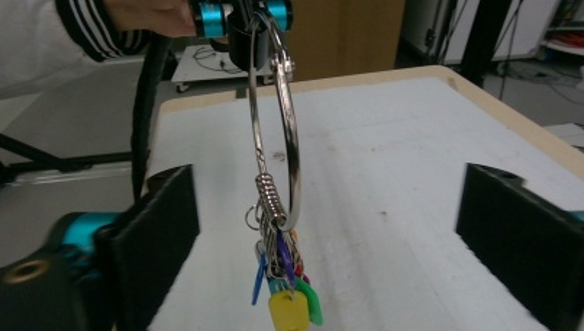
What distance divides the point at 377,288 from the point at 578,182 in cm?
28.6

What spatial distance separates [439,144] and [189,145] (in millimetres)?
348

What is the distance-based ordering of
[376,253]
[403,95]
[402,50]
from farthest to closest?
1. [402,50]
2. [403,95]
3. [376,253]

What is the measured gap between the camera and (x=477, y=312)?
0.814ft

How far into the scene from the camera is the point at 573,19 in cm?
222.8

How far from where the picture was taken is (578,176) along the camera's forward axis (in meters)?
0.39

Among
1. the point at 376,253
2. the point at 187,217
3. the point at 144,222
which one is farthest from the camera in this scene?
the point at 376,253

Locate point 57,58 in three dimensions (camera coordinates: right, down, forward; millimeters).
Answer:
(-214, -97, 287)

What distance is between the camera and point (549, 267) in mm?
66

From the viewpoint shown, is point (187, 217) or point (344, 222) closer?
point (187, 217)

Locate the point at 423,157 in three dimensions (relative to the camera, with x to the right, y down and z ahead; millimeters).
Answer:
(171, -10, 407)

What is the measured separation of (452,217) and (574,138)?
1386 millimetres

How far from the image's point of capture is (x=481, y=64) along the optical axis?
1268 mm

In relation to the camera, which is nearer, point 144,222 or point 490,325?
point 144,222

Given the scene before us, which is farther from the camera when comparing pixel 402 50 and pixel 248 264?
pixel 402 50

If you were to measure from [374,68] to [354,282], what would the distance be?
1892mm

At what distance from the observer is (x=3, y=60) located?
0.28 metres

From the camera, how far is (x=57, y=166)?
1.62 metres

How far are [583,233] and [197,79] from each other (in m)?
2.13

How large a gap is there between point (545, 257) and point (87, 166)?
1.94m

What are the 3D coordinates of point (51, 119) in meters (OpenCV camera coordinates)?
(-1.543, -0.293, 2.016)

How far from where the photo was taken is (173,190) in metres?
0.08

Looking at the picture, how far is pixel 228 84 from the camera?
6.599 ft
